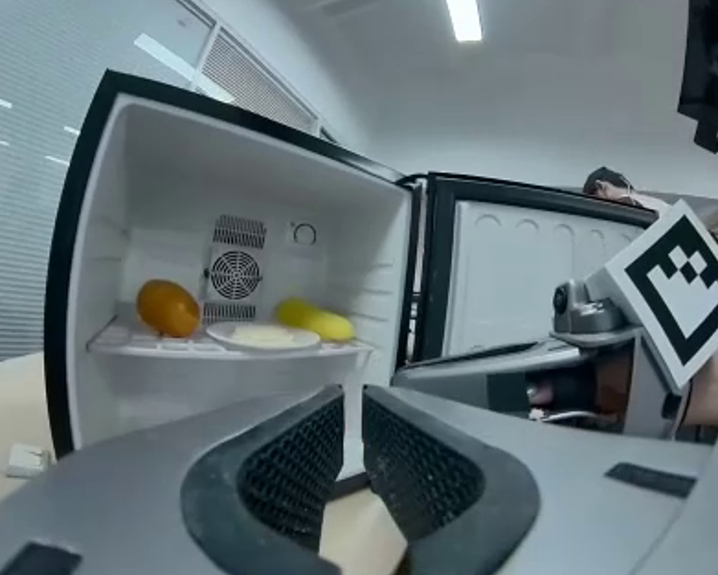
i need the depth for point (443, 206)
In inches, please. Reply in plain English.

The scene depth at point (443, 206) is 13.6 inches.

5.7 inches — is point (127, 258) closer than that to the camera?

no

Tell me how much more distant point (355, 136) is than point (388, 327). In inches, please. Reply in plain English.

The range offset of point (355, 136) beyond point (388, 327) is 87.0 inches.

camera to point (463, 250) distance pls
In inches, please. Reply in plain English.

The distance from the camera to point (463, 250) comes out to 13.7 inches.

